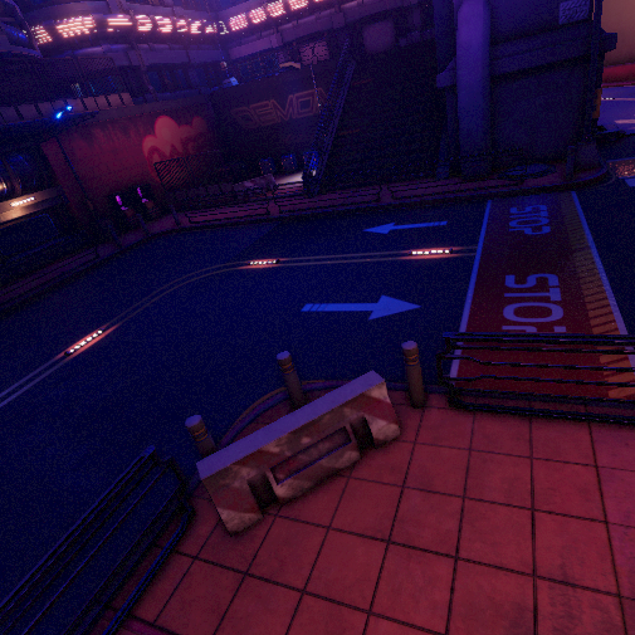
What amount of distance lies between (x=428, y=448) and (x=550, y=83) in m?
16.2

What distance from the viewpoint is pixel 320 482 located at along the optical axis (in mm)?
5056

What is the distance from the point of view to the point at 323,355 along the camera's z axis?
800 centimetres

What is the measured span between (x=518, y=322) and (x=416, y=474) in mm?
4068

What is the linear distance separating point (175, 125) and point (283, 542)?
95.2ft

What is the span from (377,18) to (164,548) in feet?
109

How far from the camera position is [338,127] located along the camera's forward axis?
74.7 feet

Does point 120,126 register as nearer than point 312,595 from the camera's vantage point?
No

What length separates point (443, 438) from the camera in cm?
521

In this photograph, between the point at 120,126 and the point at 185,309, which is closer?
the point at 185,309

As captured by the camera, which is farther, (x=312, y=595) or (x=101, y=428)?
(x=101, y=428)

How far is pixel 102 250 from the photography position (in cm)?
2036

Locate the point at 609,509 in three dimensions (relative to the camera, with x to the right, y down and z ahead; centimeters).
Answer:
(298, 197, 389)

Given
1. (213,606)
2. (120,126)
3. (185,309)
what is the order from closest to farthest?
(213,606) < (185,309) < (120,126)

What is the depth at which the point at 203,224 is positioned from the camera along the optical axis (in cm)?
2054

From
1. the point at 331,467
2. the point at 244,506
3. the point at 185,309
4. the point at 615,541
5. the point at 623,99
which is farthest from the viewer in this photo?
the point at 623,99

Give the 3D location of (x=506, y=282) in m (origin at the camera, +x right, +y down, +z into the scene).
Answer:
(4.24, -0.78, 8.81)

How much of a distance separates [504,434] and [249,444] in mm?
3223

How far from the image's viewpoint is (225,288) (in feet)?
41.1

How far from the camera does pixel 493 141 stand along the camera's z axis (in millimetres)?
16685

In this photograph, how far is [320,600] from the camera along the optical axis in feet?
12.7

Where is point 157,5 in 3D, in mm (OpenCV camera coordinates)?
(-10239, -20129, 27315)

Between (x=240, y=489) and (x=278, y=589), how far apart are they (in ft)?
3.60
